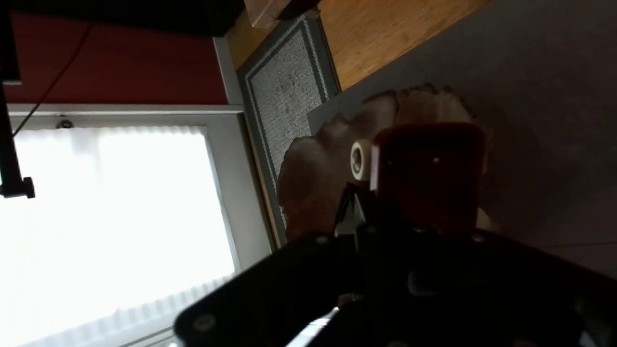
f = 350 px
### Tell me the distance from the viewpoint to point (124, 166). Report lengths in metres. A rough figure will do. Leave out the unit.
1.80

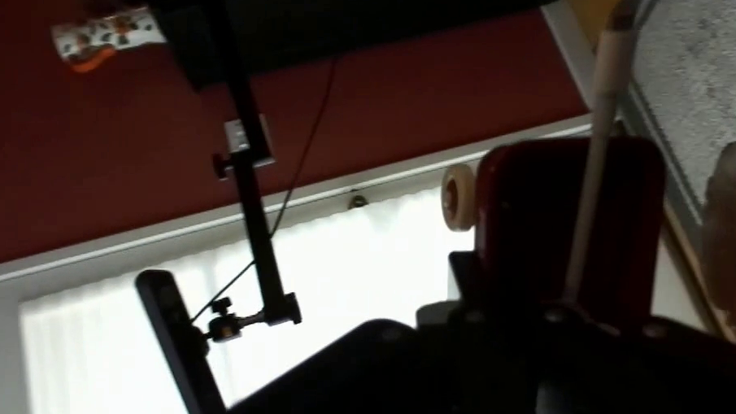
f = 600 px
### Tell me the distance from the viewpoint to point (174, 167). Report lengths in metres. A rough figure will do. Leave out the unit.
1.96

